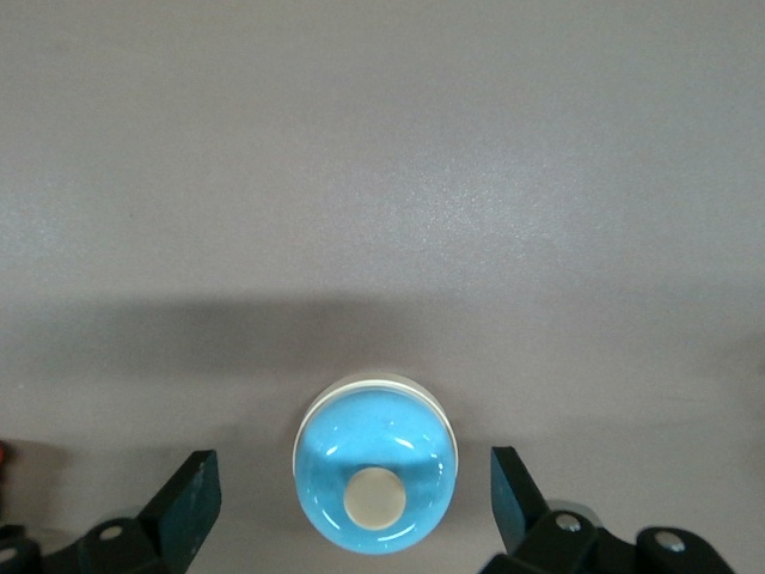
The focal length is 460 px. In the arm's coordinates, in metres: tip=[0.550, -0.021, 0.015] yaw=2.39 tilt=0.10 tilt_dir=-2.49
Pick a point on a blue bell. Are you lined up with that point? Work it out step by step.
Blue bell: pixel (373, 446)
Going straight down, the gripper lands at: (354, 457)
Gap right in the picture ≈ 0.007 m
Gap up in the picture ≈ 0.011 m
Picture right, in the arm's axes = (cos(yaw), sin(yaw)) = (cos(2.39), sin(2.39)) = (-0.731, 0.683)
Picture up, in the arm's axes = (-sin(yaw), cos(yaw)) = (-0.683, -0.731)
Move = gap right × picture right + gap up × picture up = 0.007 × (-0.731, 0.683) + 0.011 × (-0.683, -0.731) = (-0.013, -0.003) m
New position = tip + move = (0.550, -0.021) + (-0.013, -0.003) = (0.537, -0.024) m
Length of the move = √((-0.013)² + (-0.003)²) = 0.013 m
Lined up (within 0.02 m)? 0.013 < 0.02, so yes
